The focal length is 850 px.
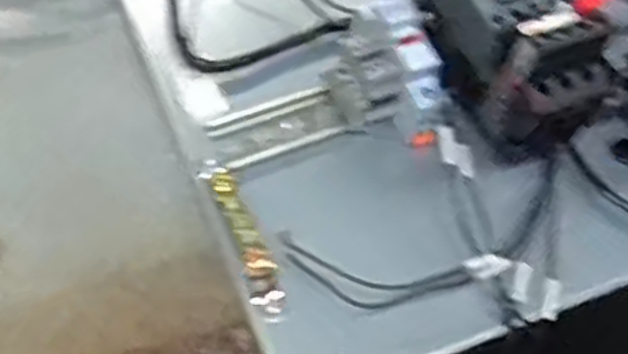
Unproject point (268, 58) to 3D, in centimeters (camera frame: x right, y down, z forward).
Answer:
(-2.9, -7.5, 53.0)

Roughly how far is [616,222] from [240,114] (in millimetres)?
219

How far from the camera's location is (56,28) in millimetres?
531

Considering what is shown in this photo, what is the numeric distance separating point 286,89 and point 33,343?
205 millimetres

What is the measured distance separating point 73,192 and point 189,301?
0.10 m

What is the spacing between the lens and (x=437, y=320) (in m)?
0.45

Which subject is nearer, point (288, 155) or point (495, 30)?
point (495, 30)

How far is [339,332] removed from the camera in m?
0.45

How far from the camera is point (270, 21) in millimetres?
546

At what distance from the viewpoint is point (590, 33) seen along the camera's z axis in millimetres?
428

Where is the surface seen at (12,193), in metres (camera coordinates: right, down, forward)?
(-0.173, 0.010, 0.481)

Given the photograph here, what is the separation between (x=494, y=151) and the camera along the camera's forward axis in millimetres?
487

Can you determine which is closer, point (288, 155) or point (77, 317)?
point (77, 317)

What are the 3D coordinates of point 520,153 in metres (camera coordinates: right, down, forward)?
(0.115, -0.014, 0.489)

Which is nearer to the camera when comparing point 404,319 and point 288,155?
point 404,319

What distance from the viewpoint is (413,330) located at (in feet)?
1.48

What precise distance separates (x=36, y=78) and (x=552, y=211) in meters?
0.31

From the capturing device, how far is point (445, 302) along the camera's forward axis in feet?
1.50

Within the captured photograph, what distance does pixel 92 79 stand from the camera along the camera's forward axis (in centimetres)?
51.3

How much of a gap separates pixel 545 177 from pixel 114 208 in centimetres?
24.3

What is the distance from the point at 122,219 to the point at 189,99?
0.08m
